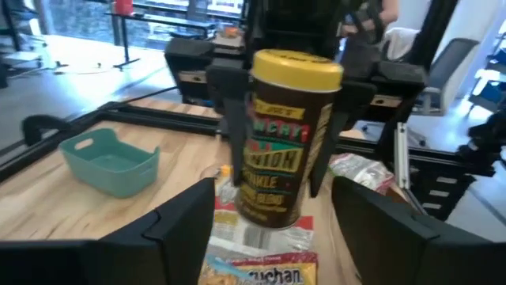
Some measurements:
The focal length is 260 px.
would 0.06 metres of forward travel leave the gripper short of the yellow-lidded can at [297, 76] no
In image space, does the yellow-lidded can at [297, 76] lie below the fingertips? no
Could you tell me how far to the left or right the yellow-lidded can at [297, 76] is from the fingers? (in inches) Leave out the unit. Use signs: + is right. 0.4
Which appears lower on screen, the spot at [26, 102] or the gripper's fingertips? the gripper's fingertips
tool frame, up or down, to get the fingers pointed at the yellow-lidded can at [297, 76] up
